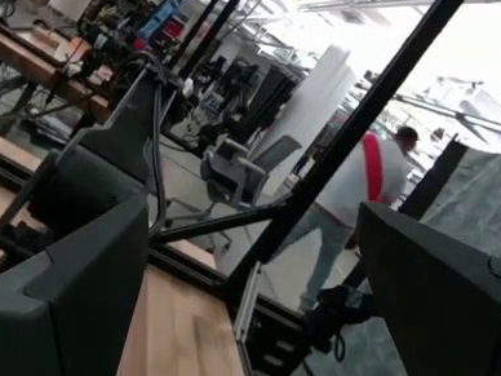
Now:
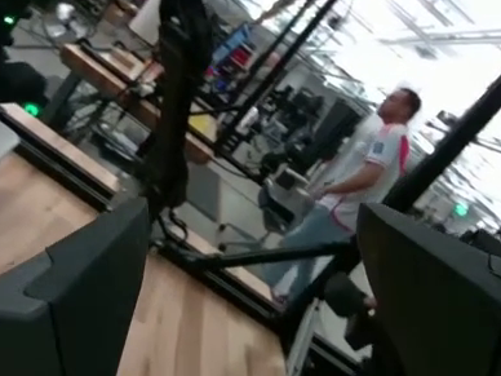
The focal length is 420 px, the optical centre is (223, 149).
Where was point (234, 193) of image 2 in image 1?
[176, 167]
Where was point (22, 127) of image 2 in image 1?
out of view
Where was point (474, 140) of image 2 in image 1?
[398, 97]
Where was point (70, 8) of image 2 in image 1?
out of view
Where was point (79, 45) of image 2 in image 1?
out of view
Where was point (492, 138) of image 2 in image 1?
[414, 95]
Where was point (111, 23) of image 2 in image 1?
[31, 1]
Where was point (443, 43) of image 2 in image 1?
[366, 6]
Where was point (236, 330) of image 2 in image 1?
[182, 301]
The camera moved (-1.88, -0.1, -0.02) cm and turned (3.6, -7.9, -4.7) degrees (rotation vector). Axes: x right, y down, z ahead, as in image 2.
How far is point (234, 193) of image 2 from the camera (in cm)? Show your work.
Same point in image 1: (176, 167)
Lens distortion: small
With the camera's turn undone = (176, 167) rotated by (-3.6, 7.9, 4.7) degrees = (232, 192)
Parallax in x = 232 - 234 = -2 px, too small to triangulate
Depth by eye: about 403.4 cm
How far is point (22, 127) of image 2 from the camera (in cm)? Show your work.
Same point in image 1: out of view, so can't triangulate
Depth by eye: about 79.1 cm
